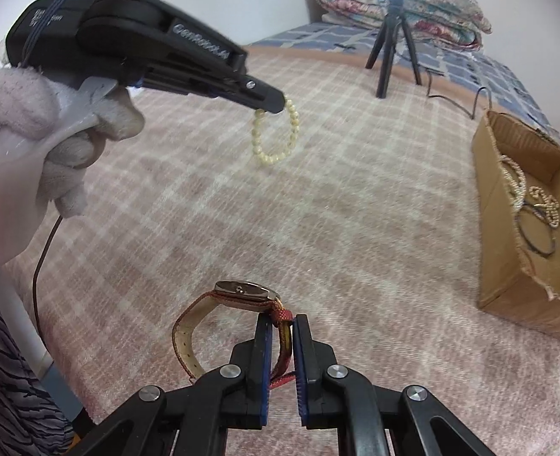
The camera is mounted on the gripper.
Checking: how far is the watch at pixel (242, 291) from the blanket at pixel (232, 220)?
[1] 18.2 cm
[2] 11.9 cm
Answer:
[2]
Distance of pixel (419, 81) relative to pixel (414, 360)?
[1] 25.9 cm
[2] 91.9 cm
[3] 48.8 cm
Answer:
[3]
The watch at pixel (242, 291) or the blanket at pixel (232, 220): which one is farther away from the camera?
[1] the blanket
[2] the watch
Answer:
[1]
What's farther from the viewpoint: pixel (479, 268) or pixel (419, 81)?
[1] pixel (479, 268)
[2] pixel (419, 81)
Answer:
[2]
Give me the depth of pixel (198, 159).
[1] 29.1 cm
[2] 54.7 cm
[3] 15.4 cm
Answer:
[1]
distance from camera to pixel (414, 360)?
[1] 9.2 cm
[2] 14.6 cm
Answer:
[2]
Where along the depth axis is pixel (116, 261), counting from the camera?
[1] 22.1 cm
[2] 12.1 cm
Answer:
[1]
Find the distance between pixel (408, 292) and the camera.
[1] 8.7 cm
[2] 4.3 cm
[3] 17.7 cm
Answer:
[3]
